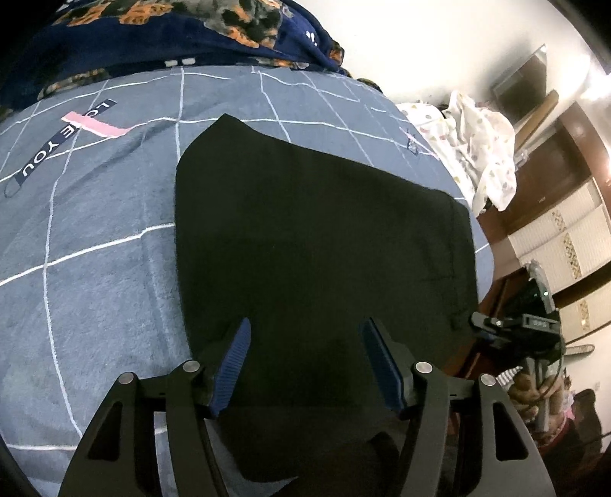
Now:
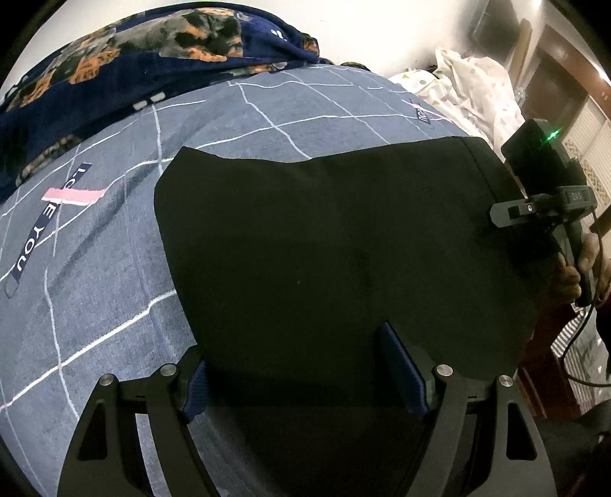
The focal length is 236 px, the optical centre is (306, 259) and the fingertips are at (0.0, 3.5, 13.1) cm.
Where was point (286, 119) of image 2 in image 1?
[290, 117]
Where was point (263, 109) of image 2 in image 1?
[274, 102]
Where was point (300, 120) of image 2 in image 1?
[301, 121]
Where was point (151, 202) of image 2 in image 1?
[167, 153]
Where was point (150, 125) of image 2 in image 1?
[176, 85]
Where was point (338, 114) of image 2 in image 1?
[335, 125]
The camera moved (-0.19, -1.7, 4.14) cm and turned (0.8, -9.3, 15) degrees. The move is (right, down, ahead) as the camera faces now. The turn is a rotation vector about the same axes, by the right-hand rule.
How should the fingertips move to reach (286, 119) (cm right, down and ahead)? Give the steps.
Match in image 1: (290, 117)
Lens distortion: too large to triangulate
Estimated depth ≈ 23.5 cm
Right of the camera ≈ -2.2 cm
Down from the camera ≈ -15.9 cm
Offset = (right, down, depth) - fingertips = (-2.2, -15.9, 23.5) - (0.0, 3.5, 13.1) = (-2.2, -19.4, 10.4) cm
Between the fingers? no
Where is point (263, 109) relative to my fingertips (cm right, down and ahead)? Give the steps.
Match in image 1: (274, 102)
Lens distortion: too large to triangulate
Estimated depth ≈ 24.1 cm
Right of the camera ≈ -5.2 cm
Down from the camera ≈ -18.2 cm
Offset = (right, down, depth) - fingertips = (-5.2, -18.2, 24.1) - (0.0, 3.5, 13.1) = (-5.2, -21.7, 11.0) cm
Between the fingers? no
